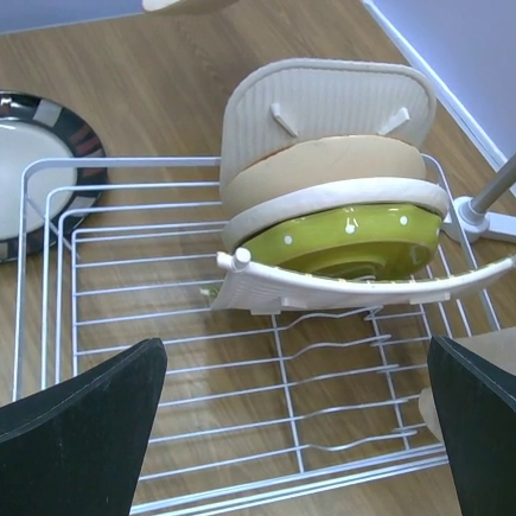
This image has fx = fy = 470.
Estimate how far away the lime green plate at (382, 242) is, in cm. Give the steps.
Real size ≈ 15.9 cm
Opposite edges: (247, 241), (437, 241)
Size in the image = 437 - 247 = 190 px
Distance from the camera = focal length × real size / size in the image = 470 × 15.9 / 190 = 39.3 cm
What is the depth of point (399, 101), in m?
0.412
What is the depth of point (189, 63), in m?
0.643
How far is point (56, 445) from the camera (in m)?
0.088
